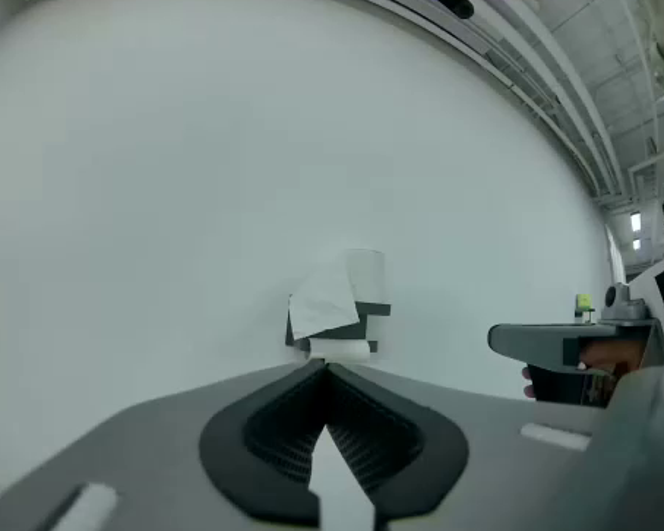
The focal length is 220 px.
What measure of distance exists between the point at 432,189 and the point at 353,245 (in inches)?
12.77

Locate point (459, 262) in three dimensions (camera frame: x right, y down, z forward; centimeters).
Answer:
(36.0, -0.6, 57.5)

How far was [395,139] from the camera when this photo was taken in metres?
0.582

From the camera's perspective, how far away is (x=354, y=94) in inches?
22.40

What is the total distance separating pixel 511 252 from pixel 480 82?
1114 mm

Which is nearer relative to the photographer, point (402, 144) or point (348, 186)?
point (348, 186)

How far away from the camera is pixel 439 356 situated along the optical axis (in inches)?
19.79

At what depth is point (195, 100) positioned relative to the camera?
394mm

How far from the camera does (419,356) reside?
0.484 meters

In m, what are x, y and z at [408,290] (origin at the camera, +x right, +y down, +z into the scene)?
(0.180, 0.059, 0.503)

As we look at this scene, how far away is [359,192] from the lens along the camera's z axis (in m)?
0.502

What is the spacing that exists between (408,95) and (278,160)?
1.956 ft

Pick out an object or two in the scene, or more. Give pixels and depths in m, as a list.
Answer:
- roll (366, 277): 0.470 m

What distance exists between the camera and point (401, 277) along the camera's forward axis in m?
0.501

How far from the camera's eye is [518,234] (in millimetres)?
723

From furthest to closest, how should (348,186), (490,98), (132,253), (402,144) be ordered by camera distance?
(490,98)
(402,144)
(348,186)
(132,253)

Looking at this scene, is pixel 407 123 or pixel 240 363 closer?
pixel 240 363

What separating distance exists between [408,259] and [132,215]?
597 millimetres
